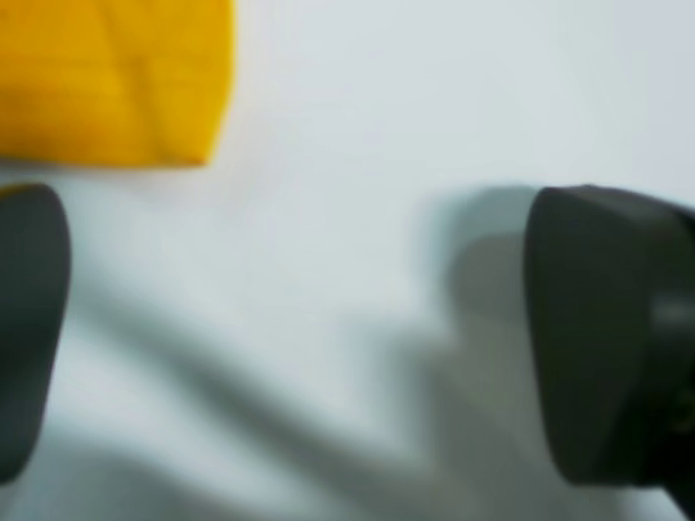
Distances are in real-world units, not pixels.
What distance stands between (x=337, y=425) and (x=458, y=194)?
4.5 cm

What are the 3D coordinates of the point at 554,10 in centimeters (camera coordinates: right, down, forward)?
(3.5, -4.2, 12.1)

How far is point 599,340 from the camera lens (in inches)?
3.15

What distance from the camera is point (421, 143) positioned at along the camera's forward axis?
0.122 metres

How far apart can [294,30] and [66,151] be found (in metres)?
0.048

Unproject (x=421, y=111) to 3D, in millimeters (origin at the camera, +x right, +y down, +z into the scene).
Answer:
(13, -26, 123)

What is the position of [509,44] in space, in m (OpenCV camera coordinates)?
(0.027, -0.037, 0.121)

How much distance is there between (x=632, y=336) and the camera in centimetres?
7.3

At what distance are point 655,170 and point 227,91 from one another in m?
0.074

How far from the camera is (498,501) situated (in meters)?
0.116

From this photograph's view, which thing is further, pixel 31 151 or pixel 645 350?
pixel 31 151

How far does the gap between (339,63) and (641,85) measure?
51mm

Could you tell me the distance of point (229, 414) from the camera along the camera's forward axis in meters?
0.123

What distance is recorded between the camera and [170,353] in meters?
0.125

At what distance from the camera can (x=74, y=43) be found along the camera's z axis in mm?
127

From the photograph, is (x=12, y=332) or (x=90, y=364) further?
(x=90, y=364)

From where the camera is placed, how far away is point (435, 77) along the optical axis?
123 millimetres

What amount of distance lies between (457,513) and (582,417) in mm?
43

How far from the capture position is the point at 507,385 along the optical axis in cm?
11.8

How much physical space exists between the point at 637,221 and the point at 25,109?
0.355 ft

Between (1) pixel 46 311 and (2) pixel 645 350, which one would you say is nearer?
(2) pixel 645 350
